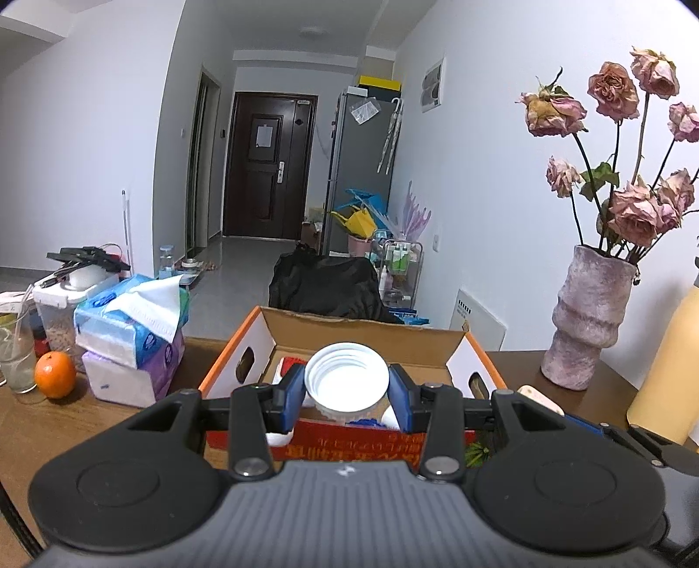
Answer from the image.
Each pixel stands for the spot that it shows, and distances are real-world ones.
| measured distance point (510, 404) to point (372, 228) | 2489 millimeters |
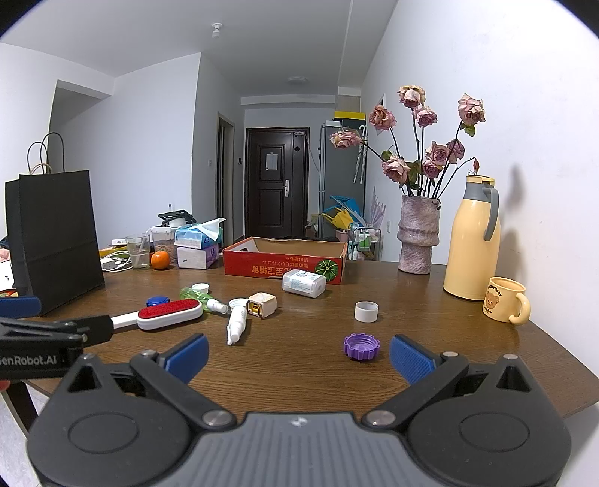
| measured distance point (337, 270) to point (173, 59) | 3516 millimeters |
